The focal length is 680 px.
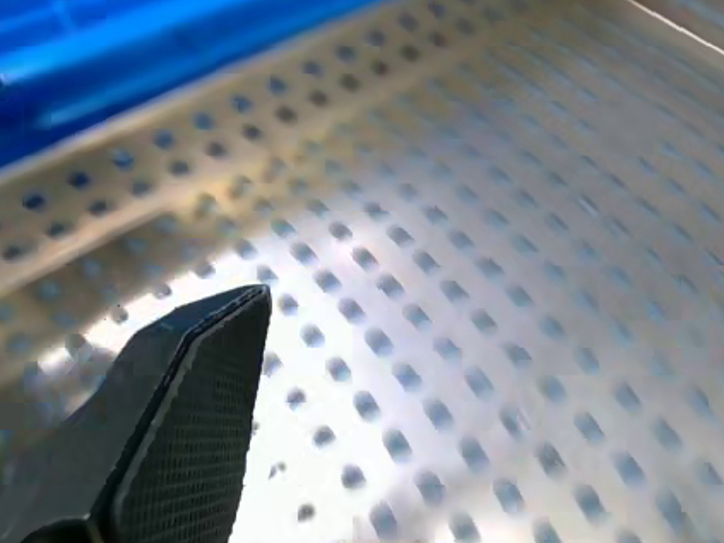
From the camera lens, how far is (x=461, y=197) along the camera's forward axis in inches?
9.46

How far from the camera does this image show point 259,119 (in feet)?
0.85

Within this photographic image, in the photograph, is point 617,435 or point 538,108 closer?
point 617,435

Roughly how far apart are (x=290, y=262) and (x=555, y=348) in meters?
0.09

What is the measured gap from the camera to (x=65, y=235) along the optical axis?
24.3cm

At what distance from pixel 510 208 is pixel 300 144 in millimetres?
89

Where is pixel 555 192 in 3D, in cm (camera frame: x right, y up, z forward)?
(7.0, 2.8, 23.5)

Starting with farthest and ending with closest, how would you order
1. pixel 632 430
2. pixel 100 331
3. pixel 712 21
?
pixel 712 21
pixel 100 331
pixel 632 430

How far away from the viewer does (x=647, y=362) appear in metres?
0.19

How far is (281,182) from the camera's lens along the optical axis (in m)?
0.26

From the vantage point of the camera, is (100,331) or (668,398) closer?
(668,398)

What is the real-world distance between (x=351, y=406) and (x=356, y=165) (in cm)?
10.1

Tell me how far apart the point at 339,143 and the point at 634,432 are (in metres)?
0.15

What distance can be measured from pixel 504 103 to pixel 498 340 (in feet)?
0.37

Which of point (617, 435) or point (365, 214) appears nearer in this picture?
point (617, 435)

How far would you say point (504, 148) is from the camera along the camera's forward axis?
254 millimetres

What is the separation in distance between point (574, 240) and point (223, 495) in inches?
6.57

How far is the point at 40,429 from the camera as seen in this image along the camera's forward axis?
0.21m

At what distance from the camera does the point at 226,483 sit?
8.5 cm

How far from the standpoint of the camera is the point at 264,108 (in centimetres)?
25.8

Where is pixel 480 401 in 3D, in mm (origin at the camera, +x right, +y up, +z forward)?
(34, -37, 193)

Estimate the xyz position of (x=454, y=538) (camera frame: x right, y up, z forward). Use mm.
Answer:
(24, -68, 173)

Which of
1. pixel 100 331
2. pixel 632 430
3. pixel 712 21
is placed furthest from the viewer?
pixel 712 21
